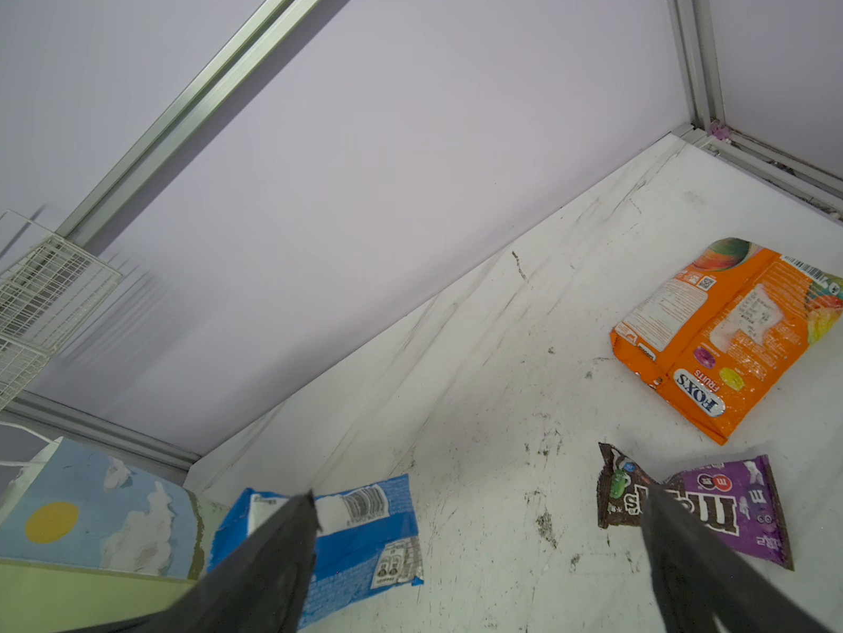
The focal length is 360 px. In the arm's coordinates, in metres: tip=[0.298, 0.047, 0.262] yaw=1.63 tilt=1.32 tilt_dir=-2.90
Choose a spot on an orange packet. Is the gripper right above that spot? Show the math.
Orange packet: pixel (721, 329)
Going straight down, the gripper lands at: (685, 616)
Error right in the image ≈ 0.102 m
Error up in the image ≈ 0.160 m
Image right, in the arm's axes = (cos(yaw), sin(yaw)) = (cos(1.63), sin(1.63)) = (-0.059, 0.998)
Image up, in the arm's axes = (-sin(yaw), cos(yaw)) = (-0.998, -0.059)
Move = error right * image right + error up * image up = 0.102 * (-0.059, 0.998) + 0.160 * (-0.998, -0.059) = (-0.166, 0.092) m
New position = tip + move = (0.298, 0.047) + (-0.166, 0.092) = (0.132, 0.139) m
Distance to move = sqrt((-0.166)^2 + 0.092^2) = 0.190 m
Lined up (within 0.02 m)? 0.190 >= 0.02, so no
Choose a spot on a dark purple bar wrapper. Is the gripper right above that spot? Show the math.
Dark purple bar wrapper: pixel (729, 493)
Going straight down, the gripper lands at: (685, 616)
Error right in the image ≈ 0.055 m
Error up in the image ≈ 0.055 m
Image right, in the arm's axes = (cos(yaw), sin(yaw)) = (cos(1.63), sin(1.63)) = (-0.059, 0.998)
Image up, in the arm's axes = (-sin(yaw), cos(yaw)) = (-0.998, -0.059)
Move = error right * image right + error up * image up = 0.055 * (-0.059, 0.998) + 0.055 * (-0.998, -0.059) = (-0.058, 0.052) m
New position = tip + move = (0.298, 0.047) + (-0.058, 0.052) = (0.240, 0.099) m
Distance to move = sqrt((-0.058)^2 + 0.052^2) = 0.078 m
Lined up (within 0.02 m)? 0.078 >= 0.02, so no
